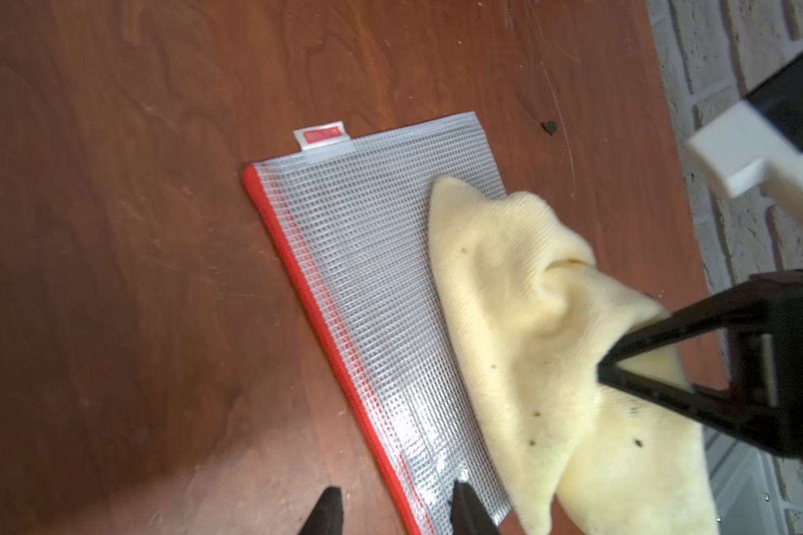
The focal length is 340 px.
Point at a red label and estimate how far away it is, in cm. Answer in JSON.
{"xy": [315, 135], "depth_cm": 18.7}
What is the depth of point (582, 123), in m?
0.323
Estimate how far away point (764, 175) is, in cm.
15.0
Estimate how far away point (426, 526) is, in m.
0.194
